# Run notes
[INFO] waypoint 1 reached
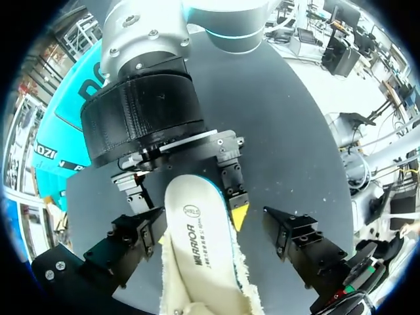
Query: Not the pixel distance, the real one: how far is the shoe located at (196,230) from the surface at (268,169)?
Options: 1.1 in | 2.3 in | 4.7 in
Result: 4.7 in
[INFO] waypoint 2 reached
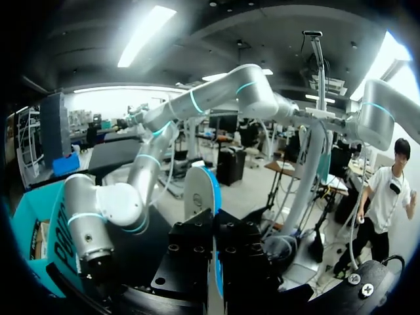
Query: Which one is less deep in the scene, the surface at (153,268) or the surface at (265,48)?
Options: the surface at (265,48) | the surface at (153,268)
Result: the surface at (153,268)
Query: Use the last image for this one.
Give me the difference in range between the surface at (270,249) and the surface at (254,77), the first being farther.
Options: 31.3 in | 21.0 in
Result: 21.0 in
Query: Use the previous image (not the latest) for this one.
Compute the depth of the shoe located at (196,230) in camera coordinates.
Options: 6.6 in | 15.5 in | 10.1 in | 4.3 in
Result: 4.3 in
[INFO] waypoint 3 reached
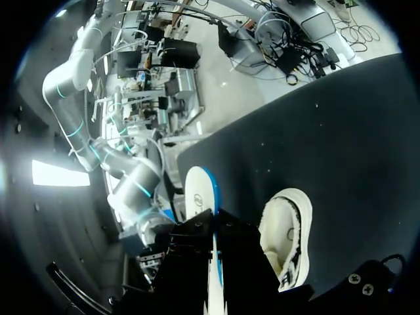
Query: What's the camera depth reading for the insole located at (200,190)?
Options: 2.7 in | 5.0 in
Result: 5.0 in
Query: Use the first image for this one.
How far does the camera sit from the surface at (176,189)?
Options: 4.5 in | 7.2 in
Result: 4.5 in
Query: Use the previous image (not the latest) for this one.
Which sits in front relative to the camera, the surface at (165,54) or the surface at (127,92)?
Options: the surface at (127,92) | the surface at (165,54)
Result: the surface at (165,54)
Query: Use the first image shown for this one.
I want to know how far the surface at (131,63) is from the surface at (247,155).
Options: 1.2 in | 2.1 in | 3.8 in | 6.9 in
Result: 6.9 in
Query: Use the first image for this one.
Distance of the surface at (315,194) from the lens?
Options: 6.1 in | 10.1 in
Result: 6.1 in
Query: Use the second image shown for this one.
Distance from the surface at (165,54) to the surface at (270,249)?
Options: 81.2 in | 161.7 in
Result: 161.7 in
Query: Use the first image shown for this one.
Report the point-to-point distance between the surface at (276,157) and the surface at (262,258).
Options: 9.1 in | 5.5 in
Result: 5.5 in
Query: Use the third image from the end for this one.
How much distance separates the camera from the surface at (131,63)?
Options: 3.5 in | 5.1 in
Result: 3.5 in
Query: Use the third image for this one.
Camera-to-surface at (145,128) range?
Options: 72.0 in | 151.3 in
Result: 151.3 in
